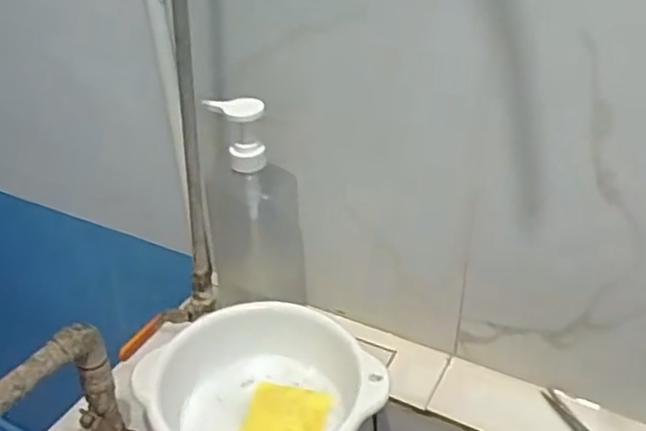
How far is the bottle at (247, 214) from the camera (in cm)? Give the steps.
Edge pixels: (246, 96), (261, 301)
Physical size ≈ 21.6 cm
Apparent size = √((261 − 246)² + (301 − 96)²) = 206 px
Focal length ≈ 670 px
Distance from the camera = focal length × physical size / apparent size = 670 × 21.6 / 206 = 70.3 cm
